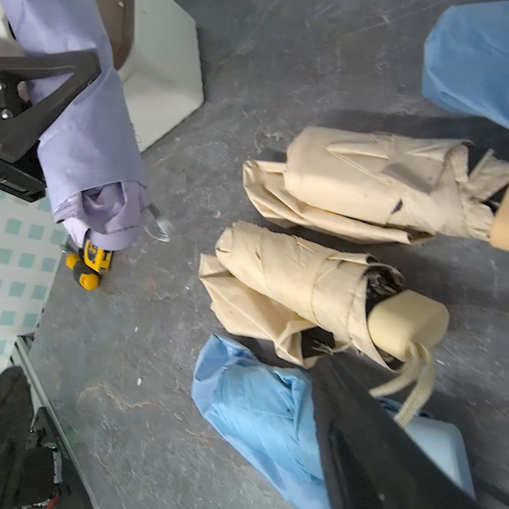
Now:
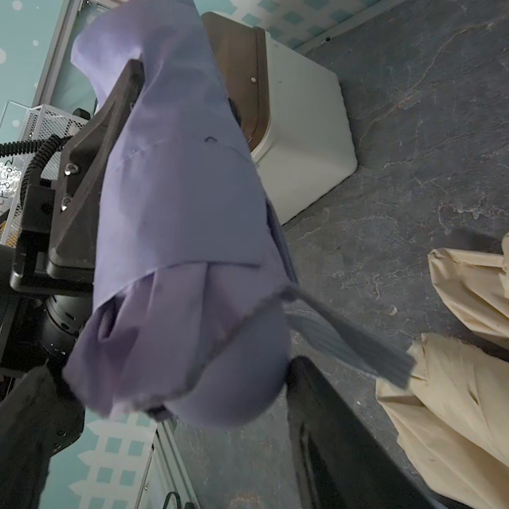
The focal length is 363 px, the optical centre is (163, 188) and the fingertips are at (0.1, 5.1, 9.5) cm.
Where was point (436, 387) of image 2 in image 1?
[237, 255]
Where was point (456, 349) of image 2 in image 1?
[252, 228]
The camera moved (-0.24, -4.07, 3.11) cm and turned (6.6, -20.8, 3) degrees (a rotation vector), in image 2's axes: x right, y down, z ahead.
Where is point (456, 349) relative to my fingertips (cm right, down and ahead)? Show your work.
In image 1: (252, 228)
Lens distortion: small, but non-square pixels can throw off triangulation
Depth ≈ 25.2 cm
Right of the camera ≈ 20.4 cm
Down from the camera ≈ 10.5 cm
From the fingertips = (right, down, depth) − fingertips = (20.4, 10.5, 25.2) − (0.1, 5.1, 9.5) = (20.3, 5.4, 15.7) cm
Would the fingertips close on that exact spot? no
